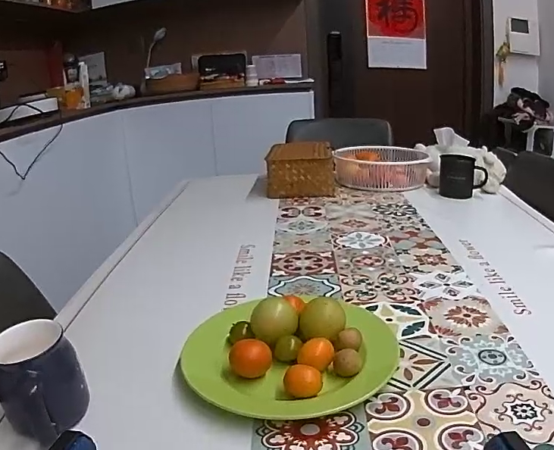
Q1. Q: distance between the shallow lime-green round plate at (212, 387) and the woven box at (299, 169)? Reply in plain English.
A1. Approximately 72.9 centimeters.

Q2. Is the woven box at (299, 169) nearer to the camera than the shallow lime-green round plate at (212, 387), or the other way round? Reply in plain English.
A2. Should be the shallow lime-green round plate.

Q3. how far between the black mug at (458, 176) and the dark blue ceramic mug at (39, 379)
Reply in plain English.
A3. Just about 96.0 centimeters.

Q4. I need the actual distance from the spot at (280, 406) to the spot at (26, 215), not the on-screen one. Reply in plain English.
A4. Around 119.2 centimeters.

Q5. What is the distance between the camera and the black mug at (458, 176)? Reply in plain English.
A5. The black mug at (458, 176) sits about 103.0 centimeters away.

